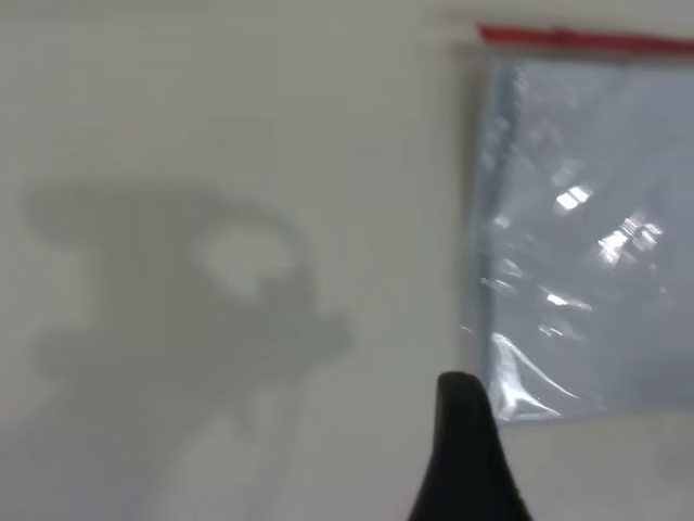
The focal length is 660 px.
**Question:** From the camera's point of view, how much farther is pixel column 624, row 149 than pixel column 133, row 327? A rough figure will do.
**Answer:** 6 centimetres

**Question:** Can you estimate how far pixel column 624, row 149 is from pixel column 307, row 216? A rough figure will do.
**Answer:** 20 centimetres

**Question:** How far is pixel column 133, row 327 to pixel column 375, row 472? A rough figure will do.
**Answer:** 16 centimetres

**Question:** Distance of pixel column 478, row 328 from camera < 100 centimetres? Answer yes or no.
**Answer:** Yes

**Question:** Tell me the distance from the viewpoint to pixel column 375, row 472. A rough figure will do.
**Answer:** 38 centimetres

**Question:** What depth would a depth sensor at the camera report for pixel column 622, row 51? A rough figure will do.
**Answer:** 41 centimetres

